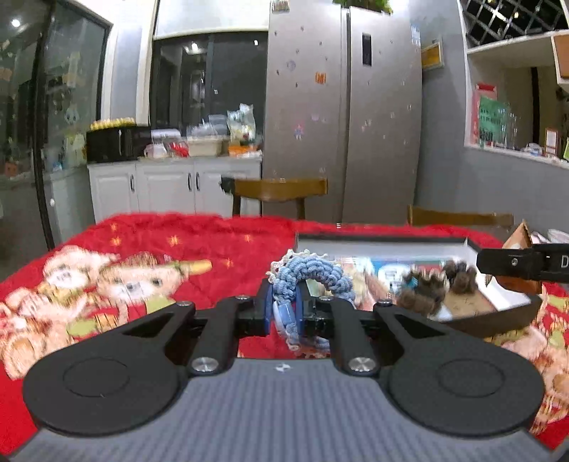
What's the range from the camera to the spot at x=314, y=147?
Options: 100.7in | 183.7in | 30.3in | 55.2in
55.2in
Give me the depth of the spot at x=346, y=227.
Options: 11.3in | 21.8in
21.8in
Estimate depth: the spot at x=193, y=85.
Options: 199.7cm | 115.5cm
199.7cm
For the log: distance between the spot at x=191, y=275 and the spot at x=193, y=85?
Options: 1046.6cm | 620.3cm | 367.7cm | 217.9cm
217.9cm
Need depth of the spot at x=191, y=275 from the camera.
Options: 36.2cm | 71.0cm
36.2cm
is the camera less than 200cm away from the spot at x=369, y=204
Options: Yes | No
Yes
